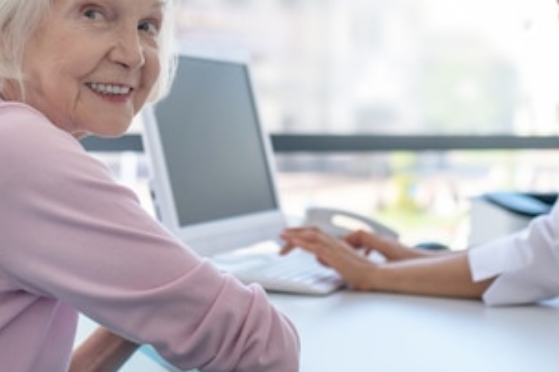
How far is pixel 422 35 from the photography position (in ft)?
11.1

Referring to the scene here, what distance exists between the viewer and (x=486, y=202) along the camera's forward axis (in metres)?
2.09

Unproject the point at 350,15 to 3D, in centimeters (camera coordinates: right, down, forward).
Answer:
(23, -54, 326)

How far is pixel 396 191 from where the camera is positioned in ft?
11.1

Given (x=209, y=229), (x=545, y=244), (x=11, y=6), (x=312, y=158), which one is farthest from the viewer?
(x=312, y=158)

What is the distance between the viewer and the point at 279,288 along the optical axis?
1798 millimetres

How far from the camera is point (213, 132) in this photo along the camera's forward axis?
2.06 metres

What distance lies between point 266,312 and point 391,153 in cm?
219

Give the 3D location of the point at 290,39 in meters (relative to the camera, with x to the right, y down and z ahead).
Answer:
(0.03, -0.45, 3.19)

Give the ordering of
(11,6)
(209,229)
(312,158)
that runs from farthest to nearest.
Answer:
(312,158), (209,229), (11,6)

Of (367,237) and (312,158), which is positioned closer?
(367,237)

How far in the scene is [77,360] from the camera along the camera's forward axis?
4.88 feet

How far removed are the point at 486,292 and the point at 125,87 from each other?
2.40 ft

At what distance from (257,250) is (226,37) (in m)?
1.02

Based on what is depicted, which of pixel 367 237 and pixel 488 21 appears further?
pixel 488 21

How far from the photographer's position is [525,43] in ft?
11.5

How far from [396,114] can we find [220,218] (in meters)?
1.41

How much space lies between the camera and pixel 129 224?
43.2 inches

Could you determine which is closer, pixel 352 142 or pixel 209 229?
pixel 209 229

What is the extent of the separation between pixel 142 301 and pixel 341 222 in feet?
4.50

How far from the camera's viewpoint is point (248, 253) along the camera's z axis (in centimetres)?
214

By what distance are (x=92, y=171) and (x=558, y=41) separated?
275cm

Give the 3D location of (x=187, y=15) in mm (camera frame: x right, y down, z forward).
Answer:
(-266, -495, 3004)
